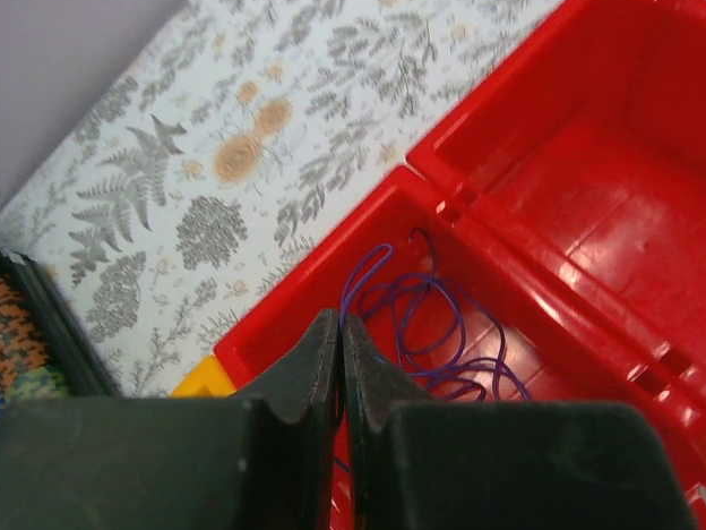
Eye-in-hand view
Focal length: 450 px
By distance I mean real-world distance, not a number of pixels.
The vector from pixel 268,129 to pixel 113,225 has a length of 15.1 cm.
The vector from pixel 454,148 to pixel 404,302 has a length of 9.1 cm.
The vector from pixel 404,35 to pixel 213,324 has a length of 23.8 cm.
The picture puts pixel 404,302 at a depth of 24.8 cm.
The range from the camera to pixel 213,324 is 29.6 cm.
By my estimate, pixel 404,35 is 30.9 cm from the camera.
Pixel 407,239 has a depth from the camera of 21.4 cm.
